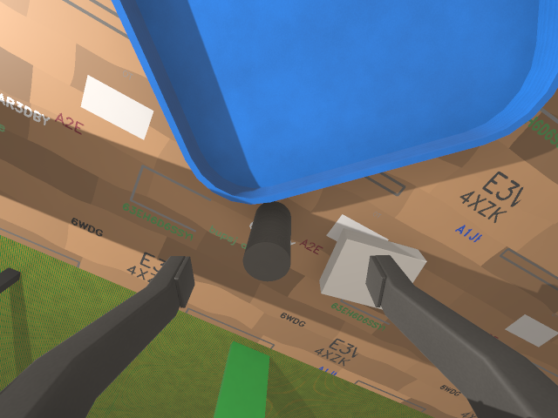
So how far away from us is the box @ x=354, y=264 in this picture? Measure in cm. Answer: Approx. 26.8 cm.
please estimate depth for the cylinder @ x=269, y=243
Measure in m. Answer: Approx. 0.199 m.
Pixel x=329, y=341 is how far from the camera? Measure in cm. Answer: Approx. 34.8 cm.
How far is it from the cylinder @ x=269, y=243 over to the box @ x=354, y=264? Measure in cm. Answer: Approx. 11.0 cm.
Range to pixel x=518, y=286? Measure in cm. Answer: Approx. 29.8 cm.
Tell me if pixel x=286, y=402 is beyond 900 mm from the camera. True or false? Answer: True.
